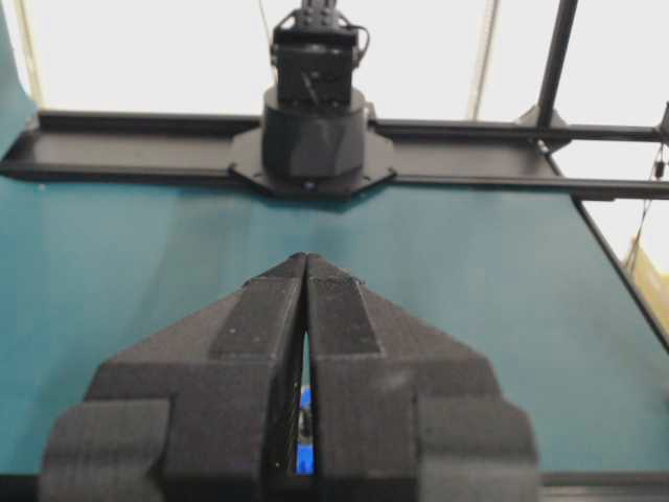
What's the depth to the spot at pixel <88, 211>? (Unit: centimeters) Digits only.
74.8

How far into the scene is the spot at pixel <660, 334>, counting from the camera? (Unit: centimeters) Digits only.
58.0

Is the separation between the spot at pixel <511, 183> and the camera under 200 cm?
yes

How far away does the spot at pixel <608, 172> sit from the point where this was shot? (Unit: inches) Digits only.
45.4

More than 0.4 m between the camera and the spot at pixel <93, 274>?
yes

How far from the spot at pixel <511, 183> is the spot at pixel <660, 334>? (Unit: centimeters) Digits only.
28.5

